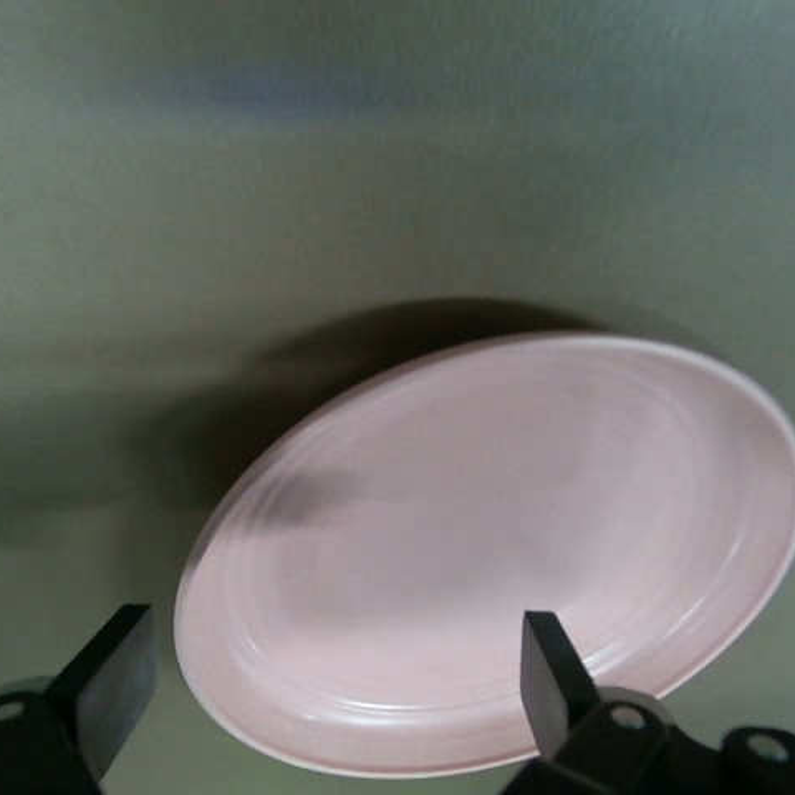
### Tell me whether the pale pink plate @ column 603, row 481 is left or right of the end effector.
Right.

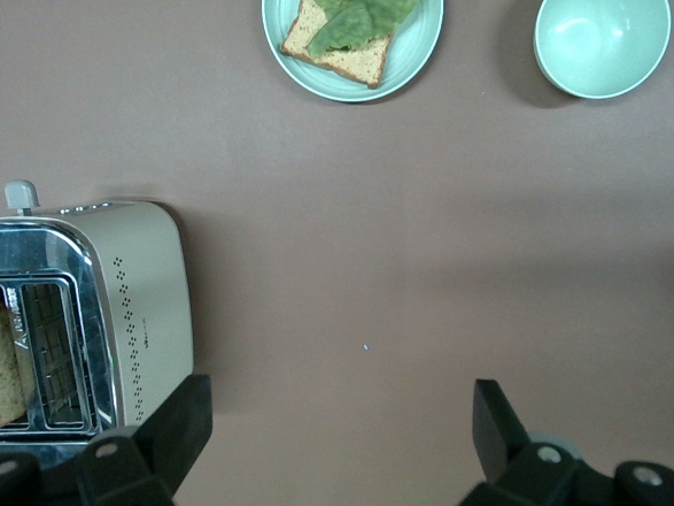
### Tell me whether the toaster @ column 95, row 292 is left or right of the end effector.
Left.

